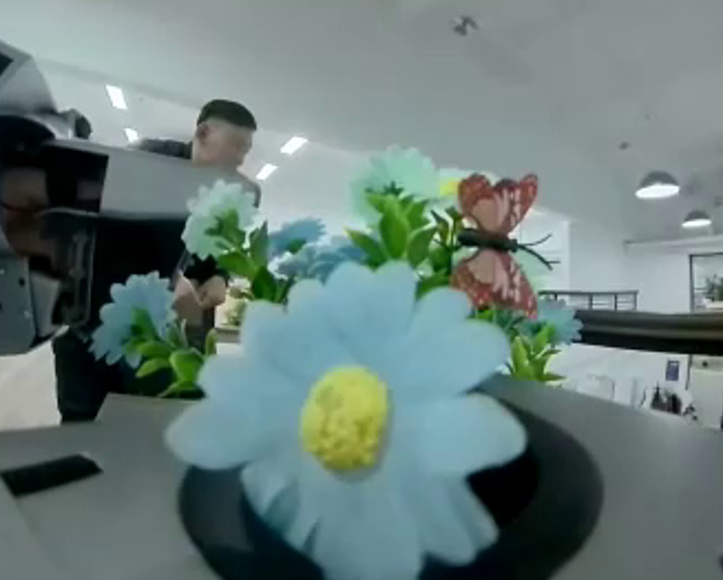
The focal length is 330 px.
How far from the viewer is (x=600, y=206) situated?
188.59 inches

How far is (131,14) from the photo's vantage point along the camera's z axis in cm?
173.3

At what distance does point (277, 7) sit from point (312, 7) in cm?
32.4

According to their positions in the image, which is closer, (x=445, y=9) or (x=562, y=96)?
(x=445, y=9)

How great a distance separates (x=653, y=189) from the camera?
9.195 ft

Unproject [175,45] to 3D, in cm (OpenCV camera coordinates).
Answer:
(-149.1, -174.8, 195.6)

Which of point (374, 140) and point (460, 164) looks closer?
point (374, 140)

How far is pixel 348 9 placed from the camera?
236.2 centimetres

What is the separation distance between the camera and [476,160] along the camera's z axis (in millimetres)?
3394

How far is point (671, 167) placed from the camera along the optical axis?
14.102ft

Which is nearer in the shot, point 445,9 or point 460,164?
point 445,9

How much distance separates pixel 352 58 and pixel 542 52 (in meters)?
2.095

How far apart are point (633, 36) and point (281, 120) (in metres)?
3.562

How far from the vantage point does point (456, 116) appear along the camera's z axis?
3126 mm

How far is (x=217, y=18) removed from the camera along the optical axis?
79.09 inches

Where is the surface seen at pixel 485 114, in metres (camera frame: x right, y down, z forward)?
(1.407, -1.952, 3.260)

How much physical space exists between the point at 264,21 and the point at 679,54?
4229 millimetres

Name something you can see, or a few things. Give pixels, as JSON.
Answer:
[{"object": "blue bloom", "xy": [348, 430]}]
